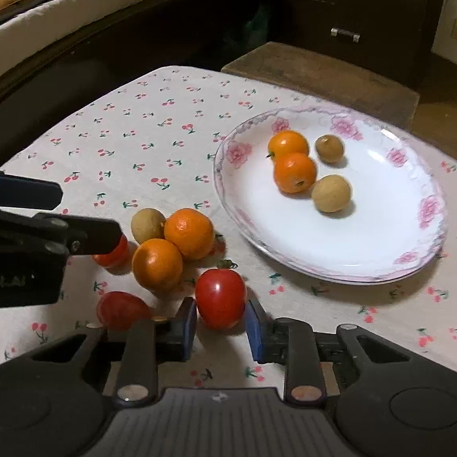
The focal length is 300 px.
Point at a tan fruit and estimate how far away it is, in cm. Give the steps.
Position in the image: (147, 223)
Opposite edges: (131, 229), (165, 220)
Size in the image = √((165 − 131)² + (229 − 220)²) = 35 px
Real size ≈ 2.5 cm
Depth = focal length × real size ÷ size in the image = 300 × 2.5 ÷ 35 = 21.4 cm
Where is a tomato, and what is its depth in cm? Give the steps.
Position in the image: (219, 291)
Opposite edges: (220, 268), (220, 329)
Size in the image = 329 − 268 = 61 px
Real size ≈ 3.2 cm
Depth = focal length × real size ÷ size in the image = 300 × 3.2 ÷ 61 = 15.7 cm
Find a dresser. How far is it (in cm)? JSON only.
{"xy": [371, 16], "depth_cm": 60.5}
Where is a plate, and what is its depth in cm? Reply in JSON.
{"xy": [391, 228], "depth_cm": 20.0}
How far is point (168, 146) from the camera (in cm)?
28.0
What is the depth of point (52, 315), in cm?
18.3
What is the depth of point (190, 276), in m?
0.198
